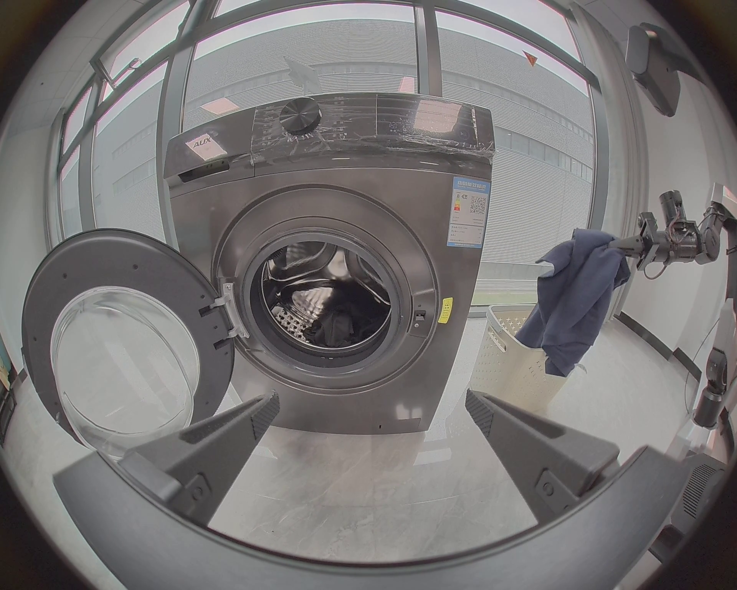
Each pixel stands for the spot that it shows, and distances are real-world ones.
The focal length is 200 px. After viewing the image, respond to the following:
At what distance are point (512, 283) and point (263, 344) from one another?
1520 millimetres

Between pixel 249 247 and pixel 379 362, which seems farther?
pixel 379 362

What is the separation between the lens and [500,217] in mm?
1025

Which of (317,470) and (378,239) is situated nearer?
(378,239)

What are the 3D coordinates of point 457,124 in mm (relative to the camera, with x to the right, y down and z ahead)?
(131, -247, 221)

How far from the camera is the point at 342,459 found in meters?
0.484

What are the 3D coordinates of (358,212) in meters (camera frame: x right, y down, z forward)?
(-0.014, -0.124, 0.293)

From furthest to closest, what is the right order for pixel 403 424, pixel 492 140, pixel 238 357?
pixel 403 424, pixel 238 357, pixel 492 140

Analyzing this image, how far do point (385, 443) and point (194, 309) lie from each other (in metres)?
0.630

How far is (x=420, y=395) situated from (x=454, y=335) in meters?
0.195

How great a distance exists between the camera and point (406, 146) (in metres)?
0.238

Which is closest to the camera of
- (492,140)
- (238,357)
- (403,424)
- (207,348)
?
(492,140)

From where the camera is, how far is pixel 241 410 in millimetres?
70

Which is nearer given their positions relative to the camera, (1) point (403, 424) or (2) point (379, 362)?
(2) point (379, 362)

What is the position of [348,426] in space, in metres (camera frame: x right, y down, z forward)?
(-0.057, 0.397, 0.529)

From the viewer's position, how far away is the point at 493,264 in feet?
3.806

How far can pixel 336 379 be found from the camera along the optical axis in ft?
1.467

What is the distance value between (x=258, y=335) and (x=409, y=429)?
52.2 cm

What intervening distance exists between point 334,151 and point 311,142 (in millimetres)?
35

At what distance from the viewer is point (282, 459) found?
0.465 meters

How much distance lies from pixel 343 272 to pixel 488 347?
54.7 cm

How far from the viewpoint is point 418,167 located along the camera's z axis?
0.834 feet

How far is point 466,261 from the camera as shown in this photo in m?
0.317
